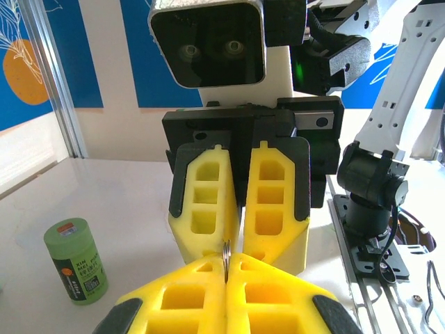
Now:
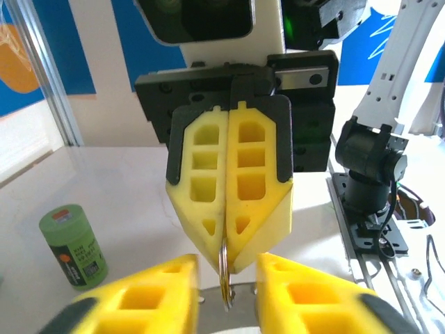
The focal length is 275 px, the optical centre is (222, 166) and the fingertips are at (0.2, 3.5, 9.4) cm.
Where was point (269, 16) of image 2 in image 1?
[279, 64]
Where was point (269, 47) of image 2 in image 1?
[279, 91]
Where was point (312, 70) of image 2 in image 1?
[319, 114]
